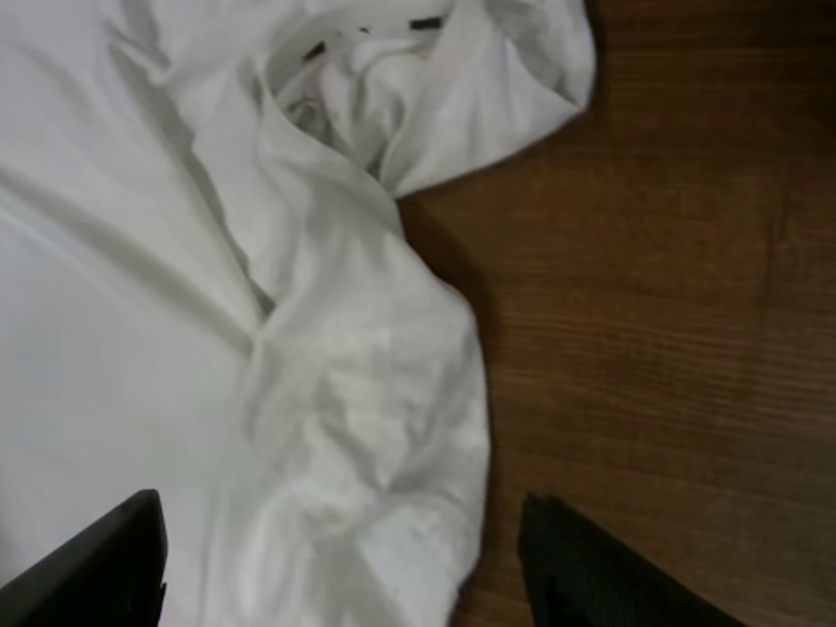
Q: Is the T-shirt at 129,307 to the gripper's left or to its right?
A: left
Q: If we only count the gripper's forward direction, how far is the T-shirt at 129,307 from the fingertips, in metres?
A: ~0.209 metres
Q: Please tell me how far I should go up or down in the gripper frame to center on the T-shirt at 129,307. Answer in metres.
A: down 0.055 metres
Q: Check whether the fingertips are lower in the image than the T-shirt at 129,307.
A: yes
